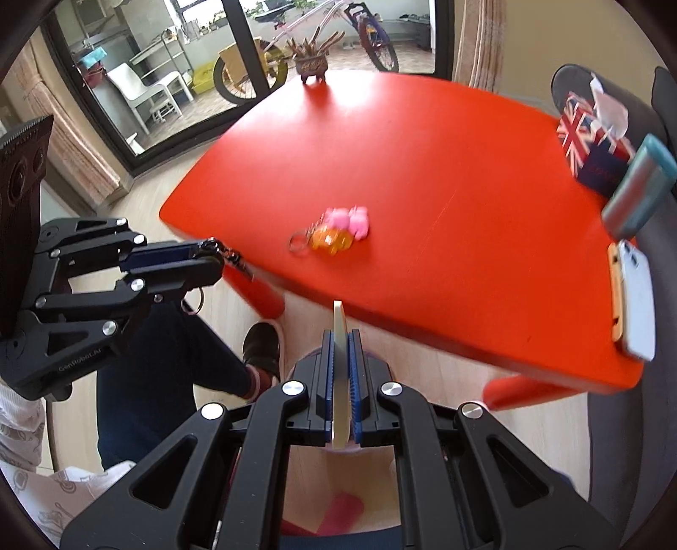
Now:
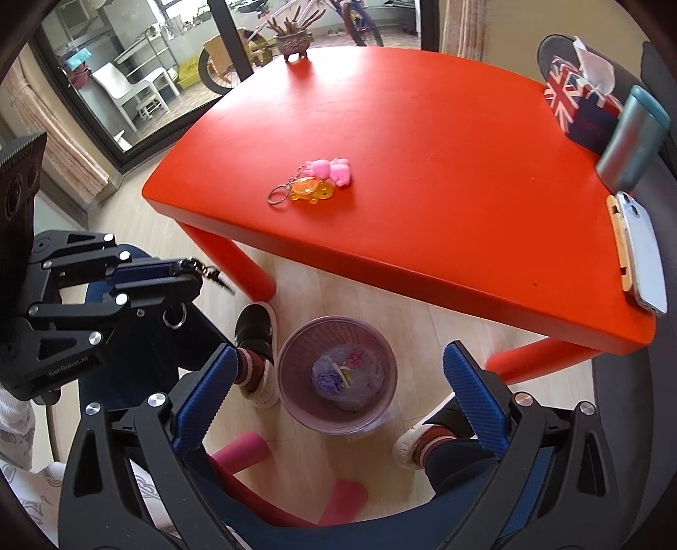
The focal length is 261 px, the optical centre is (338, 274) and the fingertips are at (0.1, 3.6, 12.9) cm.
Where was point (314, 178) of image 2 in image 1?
[334, 228]
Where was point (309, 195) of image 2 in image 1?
[329, 246]
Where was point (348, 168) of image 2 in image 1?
[367, 219]
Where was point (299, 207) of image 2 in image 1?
[319, 256]
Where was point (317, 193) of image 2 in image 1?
[337, 243]
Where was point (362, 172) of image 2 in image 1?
[379, 222]
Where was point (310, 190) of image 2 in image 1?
[330, 241]
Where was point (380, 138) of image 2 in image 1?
[396, 183]
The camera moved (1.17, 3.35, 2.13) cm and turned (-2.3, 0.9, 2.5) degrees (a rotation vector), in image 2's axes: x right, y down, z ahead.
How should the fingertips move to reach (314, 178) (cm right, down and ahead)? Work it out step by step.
Match in image 1: (334, 228)
Lens distortion: too large to triangulate
Depth ≈ 22.6 cm
Right of the camera ≈ -2.2 cm
Down from the camera ≈ -8.8 cm
From the fingertips = (right, down, depth) - fingertips = (-2.2, -8.8, 22.6) - (0.1, 3.6, 12.9) = (-2.3, -12.4, 9.7) cm
Would closing now pinch that exact spot? no
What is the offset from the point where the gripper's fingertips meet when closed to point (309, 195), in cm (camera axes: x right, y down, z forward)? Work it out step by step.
Match in image 1: (329, 246)
Lens distortion: small
Corrected for the turn = (329, 246) rotated by (2.3, -0.9, -2.5) degrees = (323, 236)
Parallax in y = 236 - 195 = 41 px
Pixels from centre = 236 - 274 = -38 px
Depth = (focal length * move down - pixels from centre * move ahead) / parallax = (261 * 3.35 - (-38) * 2.13) / 41 = (874.35 - (-80.94)) / 41 = 955.29 / 41 = 23.3 cm
Right of the camera ≈ -2.6 cm
Down from the camera ≈ -7.4 cm
From the fingertips = (right, down, depth) - fingertips = (-2.6, -7.4, 23.3) - (0.1, 3.6, 12.9) = (-2.7, -11.0, 10.4) cm
Would closing now pinch that exact spot? no
